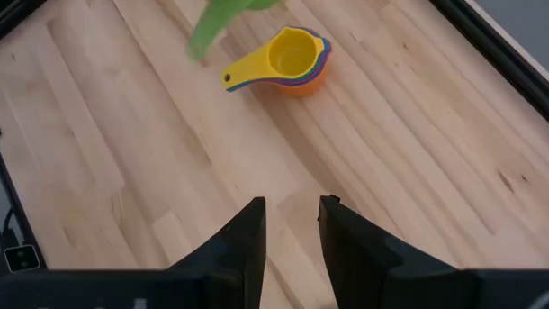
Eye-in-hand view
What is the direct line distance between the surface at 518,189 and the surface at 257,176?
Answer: approximately 32.9 centimetres
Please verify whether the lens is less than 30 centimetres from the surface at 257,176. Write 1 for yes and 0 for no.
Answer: 0
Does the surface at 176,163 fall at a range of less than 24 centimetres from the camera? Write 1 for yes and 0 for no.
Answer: 0
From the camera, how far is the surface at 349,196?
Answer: approximately 39.5 centimetres
